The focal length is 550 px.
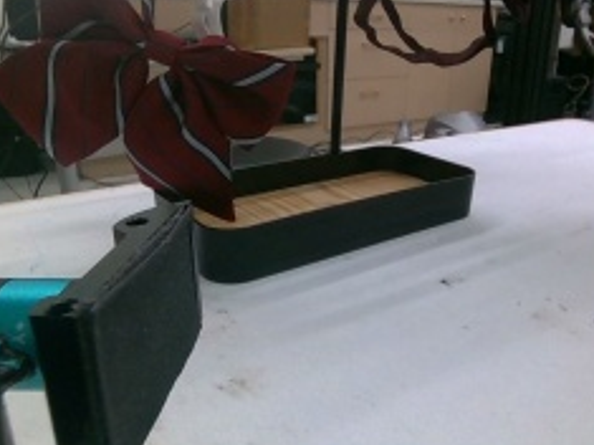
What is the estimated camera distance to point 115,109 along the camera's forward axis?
0.946 feet

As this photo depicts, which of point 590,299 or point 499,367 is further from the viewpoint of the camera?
point 590,299

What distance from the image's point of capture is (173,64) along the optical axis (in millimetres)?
275

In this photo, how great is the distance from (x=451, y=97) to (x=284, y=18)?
1.931 m

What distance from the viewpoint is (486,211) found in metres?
0.381

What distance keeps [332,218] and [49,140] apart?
0.508 ft

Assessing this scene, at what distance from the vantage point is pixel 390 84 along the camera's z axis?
307.5 centimetres

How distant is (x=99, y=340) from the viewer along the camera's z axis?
0.229ft

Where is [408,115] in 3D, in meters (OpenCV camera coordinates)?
(0.669, -0.642, 3.218)

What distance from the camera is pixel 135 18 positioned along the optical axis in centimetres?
26.6

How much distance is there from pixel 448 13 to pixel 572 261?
3.176 m

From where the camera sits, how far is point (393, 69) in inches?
119.85

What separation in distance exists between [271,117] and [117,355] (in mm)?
222

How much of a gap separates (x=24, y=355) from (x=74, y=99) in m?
0.236

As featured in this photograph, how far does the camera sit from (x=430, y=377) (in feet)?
0.693

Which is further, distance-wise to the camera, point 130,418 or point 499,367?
point 499,367

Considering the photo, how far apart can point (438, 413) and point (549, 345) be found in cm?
7.0

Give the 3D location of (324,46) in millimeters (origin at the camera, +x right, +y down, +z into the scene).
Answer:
(133, -806, 2496)

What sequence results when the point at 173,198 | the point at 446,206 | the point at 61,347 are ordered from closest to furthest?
the point at 61,347 < the point at 173,198 < the point at 446,206

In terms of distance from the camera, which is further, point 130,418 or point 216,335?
point 216,335

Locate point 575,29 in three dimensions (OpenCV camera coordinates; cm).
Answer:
(169.3, -117.8, 315.5)

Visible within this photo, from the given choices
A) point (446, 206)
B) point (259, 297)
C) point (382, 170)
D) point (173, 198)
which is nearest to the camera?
point (259, 297)

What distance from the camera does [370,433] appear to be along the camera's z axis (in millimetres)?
185
